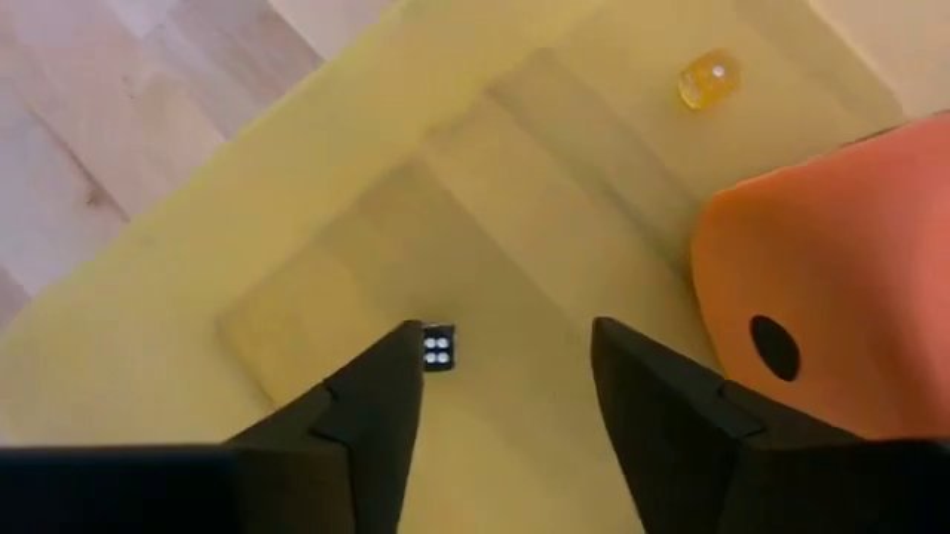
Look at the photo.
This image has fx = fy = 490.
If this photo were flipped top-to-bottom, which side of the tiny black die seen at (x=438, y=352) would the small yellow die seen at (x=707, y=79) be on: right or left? right
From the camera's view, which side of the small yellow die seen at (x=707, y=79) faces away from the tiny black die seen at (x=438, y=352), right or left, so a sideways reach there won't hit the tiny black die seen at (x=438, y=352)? right
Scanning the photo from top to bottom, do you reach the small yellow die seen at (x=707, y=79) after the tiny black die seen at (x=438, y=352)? no
